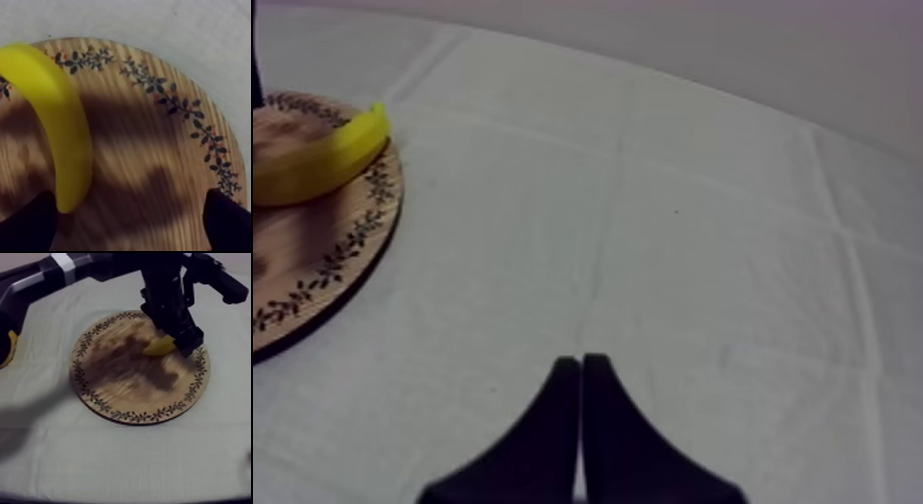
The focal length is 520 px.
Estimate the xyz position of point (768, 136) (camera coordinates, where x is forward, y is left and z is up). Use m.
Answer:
(0.553, -0.203, 0.130)

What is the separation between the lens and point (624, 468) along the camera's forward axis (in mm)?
69

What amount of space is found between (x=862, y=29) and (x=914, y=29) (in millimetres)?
75

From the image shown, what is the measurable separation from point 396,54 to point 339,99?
0.11 metres

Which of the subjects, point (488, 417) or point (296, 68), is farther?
point (296, 68)

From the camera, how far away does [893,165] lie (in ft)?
1.93

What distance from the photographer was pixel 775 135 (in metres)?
0.56

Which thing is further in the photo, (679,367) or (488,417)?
(679,367)

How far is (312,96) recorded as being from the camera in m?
0.43

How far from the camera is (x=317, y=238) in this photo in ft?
1.06

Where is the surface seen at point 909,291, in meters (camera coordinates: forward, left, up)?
(0.421, -0.302, -0.037)

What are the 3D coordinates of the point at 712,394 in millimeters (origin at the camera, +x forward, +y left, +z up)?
(311, -77, -89)

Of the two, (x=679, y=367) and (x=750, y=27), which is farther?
(x=750, y=27)

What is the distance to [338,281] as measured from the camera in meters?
0.30

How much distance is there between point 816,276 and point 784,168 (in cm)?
15.4

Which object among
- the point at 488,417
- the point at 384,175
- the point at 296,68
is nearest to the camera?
the point at 488,417

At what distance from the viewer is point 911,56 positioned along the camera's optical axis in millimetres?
529

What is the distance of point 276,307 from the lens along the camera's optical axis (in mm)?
274

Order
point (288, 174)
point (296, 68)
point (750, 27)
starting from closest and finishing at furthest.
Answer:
point (288, 174) < point (296, 68) < point (750, 27)

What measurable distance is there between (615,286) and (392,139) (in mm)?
229

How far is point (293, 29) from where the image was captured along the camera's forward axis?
0.52m

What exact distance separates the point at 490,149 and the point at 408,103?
105 millimetres

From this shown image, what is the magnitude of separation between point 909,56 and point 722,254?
1.345 feet
